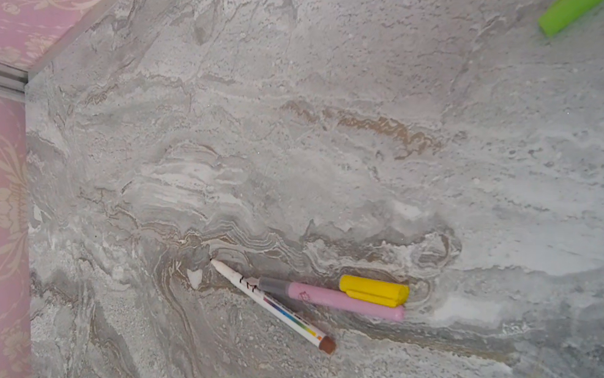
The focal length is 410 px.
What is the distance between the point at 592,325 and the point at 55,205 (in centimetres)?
57.5

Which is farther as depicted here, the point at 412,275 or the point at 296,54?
the point at 296,54

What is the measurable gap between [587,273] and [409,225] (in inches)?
3.42

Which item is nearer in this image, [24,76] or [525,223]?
[525,223]

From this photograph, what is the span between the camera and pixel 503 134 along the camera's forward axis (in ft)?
0.85

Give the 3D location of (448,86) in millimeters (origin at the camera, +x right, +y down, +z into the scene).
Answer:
(82, -55, 278)

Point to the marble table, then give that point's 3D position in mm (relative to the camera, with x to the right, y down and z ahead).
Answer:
(513, 173), at (110, -6, 254)

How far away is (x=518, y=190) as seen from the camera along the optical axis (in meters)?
0.25

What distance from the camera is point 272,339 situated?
0.32m

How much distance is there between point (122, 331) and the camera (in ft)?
1.40

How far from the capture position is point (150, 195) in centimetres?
42.0

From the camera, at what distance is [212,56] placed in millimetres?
389

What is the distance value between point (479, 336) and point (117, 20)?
475 mm

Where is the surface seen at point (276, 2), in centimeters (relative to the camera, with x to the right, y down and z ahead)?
(-2.4, -13.8, 35.5)

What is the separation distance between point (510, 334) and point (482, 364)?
21 mm

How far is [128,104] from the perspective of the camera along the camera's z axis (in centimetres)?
45.6

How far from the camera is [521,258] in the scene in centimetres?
24.6

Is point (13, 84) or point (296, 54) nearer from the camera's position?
point (296, 54)
